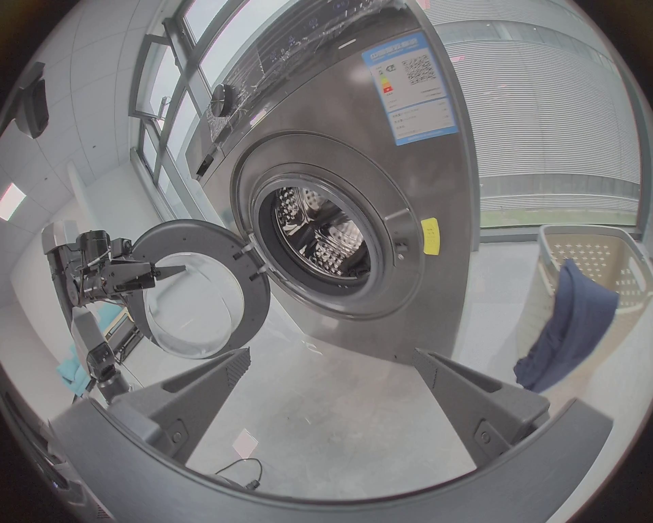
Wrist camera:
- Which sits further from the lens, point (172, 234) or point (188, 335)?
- Point (188, 335).
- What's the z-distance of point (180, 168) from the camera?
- 177.3 centimetres.
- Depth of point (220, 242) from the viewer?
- 41.3 centimetres.
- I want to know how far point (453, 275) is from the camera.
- 22.6 centimetres.
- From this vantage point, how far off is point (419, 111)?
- 12.9 centimetres.
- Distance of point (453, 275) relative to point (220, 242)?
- 50.2 centimetres.
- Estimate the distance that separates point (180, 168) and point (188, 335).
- 253.6 centimetres.
